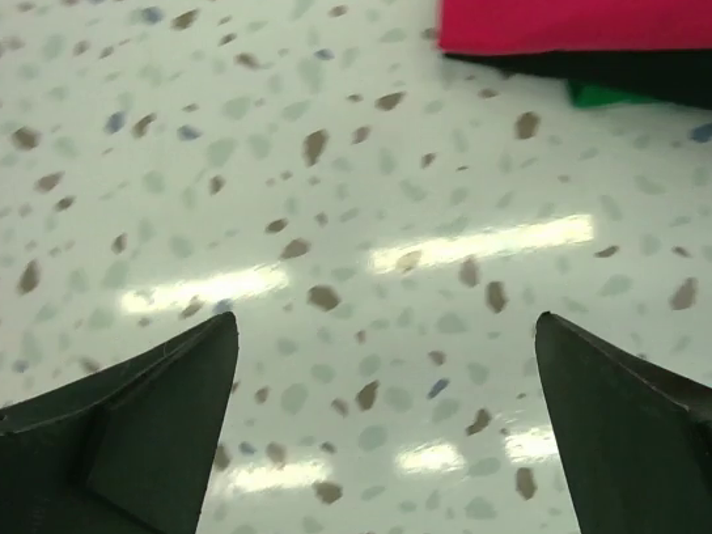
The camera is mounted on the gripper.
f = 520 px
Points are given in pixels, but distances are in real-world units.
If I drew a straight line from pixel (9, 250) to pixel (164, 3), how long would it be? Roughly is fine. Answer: 21 centimetres
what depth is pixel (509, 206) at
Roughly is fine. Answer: 33 centimetres
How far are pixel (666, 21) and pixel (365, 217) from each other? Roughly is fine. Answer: 20 centimetres
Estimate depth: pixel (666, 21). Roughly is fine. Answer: 24 centimetres
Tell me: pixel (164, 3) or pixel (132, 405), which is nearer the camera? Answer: Pixel (132, 405)
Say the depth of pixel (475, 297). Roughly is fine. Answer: 33 centimetres
